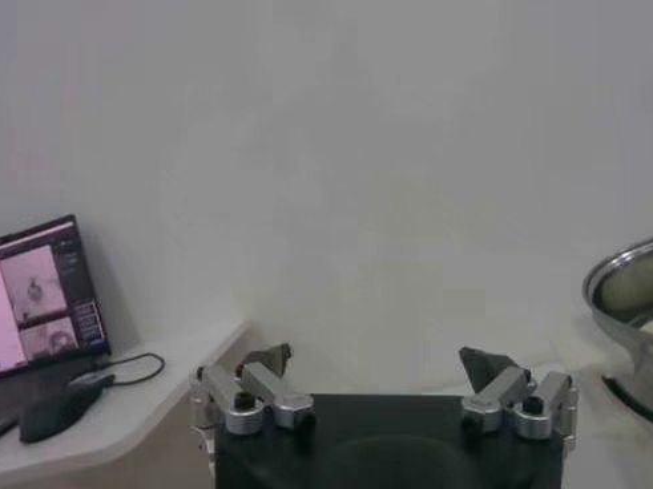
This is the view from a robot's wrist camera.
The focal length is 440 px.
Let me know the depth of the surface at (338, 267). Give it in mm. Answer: ~733 millimeters
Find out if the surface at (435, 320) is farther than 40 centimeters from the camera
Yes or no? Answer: yes
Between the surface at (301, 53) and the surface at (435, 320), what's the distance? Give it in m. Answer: ~0.477 meters
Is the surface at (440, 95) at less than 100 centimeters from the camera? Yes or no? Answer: yes
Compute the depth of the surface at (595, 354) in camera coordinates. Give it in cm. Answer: ~31.7 centimeters
